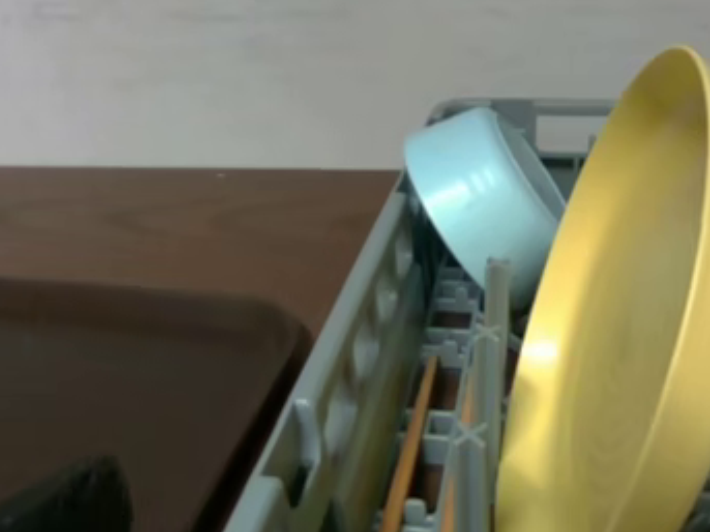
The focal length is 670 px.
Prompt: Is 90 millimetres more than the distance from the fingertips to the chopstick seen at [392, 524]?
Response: No

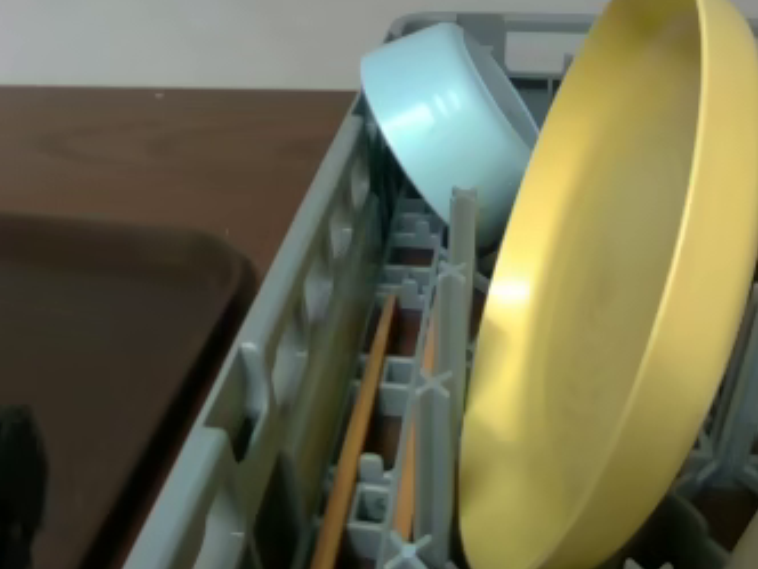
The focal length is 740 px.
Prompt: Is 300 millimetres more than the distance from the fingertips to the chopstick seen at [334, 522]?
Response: Yes

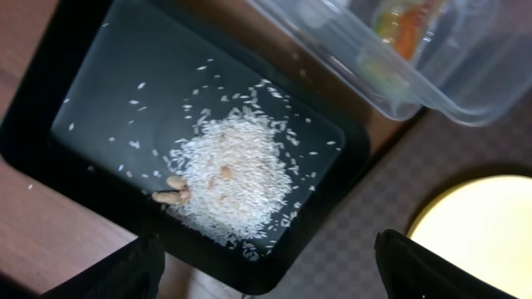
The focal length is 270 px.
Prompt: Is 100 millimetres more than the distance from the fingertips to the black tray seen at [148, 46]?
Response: No

